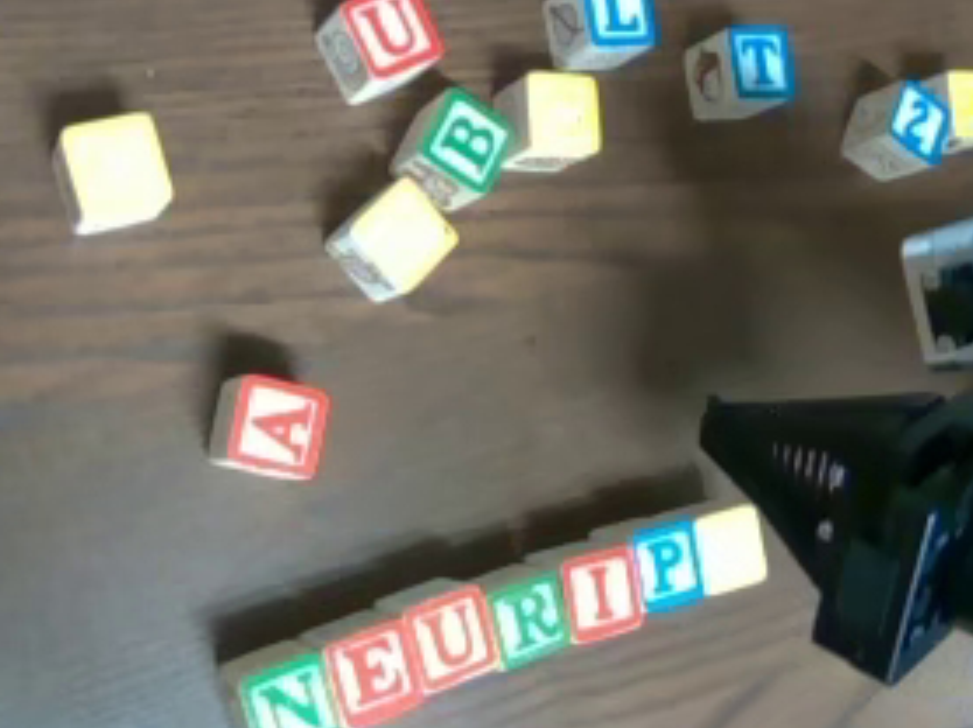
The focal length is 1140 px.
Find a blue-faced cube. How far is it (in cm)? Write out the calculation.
Position in the image: (600, 22)
Endpoints: (547, 19), (656, 19)
Span in the image = 656 - 547 = 109 px
Physical span ≈ 4.2 cm
Depth = focal length × physical span / span in the image = 1140 × 4.2 / 109 = 43.9 cm
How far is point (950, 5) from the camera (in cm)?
55.0
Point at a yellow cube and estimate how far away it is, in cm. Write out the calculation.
Position in the image: (110, 166)
Endpoints: (99, 119), (125, 224)
Span in the image = √((125 - 99)² + (224 - 119)²) = 108 px
Physical span ≈ 3.4 cm
Depth = focal length × physical span / span in the image = 1140 × 3.4 / 108 = 35.9 cm
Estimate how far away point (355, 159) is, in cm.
42.9
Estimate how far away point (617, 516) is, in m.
0.46
